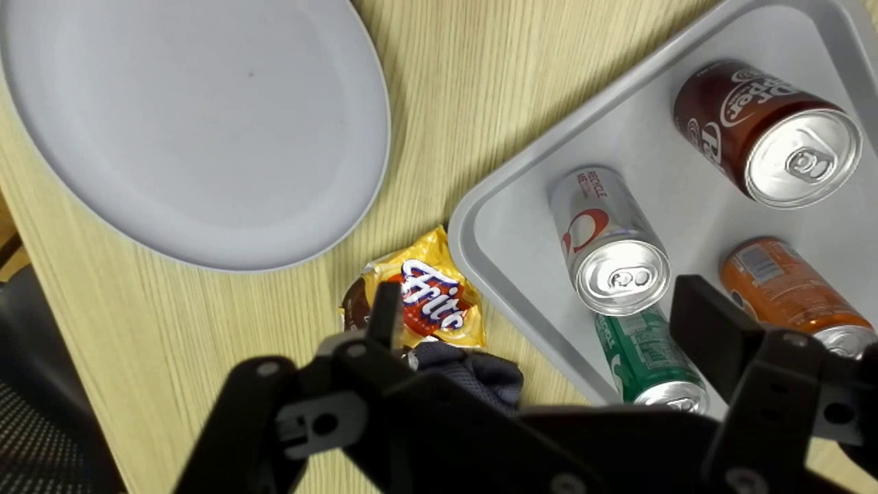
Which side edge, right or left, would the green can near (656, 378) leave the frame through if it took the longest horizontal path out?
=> left
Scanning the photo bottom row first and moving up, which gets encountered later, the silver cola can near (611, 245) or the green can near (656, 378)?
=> the silver cola can
